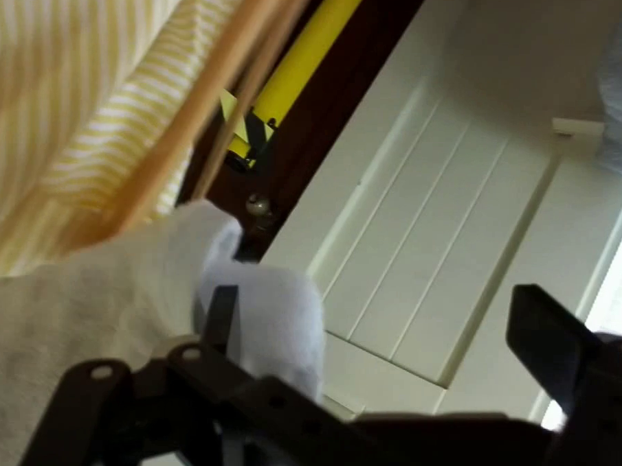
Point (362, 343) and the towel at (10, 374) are 26.4 inches apart.
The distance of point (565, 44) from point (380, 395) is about 28.1 inches.
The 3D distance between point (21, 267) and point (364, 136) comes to 32.8 inches.
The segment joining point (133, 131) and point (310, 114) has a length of 33.3 inches.
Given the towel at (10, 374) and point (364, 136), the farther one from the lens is point (364, 136).
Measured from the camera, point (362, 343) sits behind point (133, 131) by 21.8 inches.
